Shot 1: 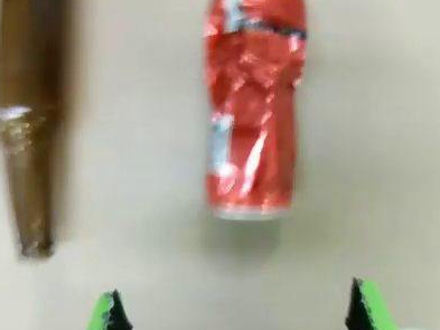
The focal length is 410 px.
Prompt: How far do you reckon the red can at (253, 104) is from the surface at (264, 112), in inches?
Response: about 0.3 in

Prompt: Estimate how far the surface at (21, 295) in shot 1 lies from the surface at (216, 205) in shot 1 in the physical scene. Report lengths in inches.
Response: about 7.1 in

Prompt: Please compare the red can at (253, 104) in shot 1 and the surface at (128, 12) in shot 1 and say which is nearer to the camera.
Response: the red can at (253, 104) in shot 1

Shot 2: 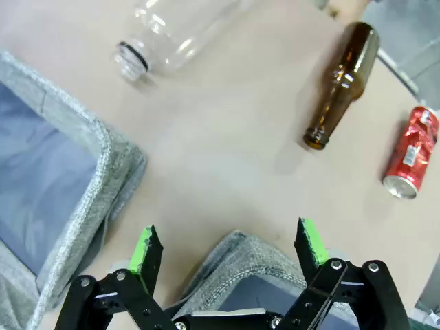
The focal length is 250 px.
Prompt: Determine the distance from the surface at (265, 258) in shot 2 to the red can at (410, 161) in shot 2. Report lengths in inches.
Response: about 9.1 in

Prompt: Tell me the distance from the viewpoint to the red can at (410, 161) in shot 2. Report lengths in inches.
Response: about 9.7 in

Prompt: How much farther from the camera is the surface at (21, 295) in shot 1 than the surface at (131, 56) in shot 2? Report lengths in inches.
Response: 1.6 in

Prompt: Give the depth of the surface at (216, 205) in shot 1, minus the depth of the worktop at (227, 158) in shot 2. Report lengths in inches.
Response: -1.4 in

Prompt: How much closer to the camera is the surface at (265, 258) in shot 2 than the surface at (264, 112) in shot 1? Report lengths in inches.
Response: 2.1 in

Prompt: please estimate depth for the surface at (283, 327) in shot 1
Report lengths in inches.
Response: about 10.8 in

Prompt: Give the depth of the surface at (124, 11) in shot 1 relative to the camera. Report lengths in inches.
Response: about 10.3 in

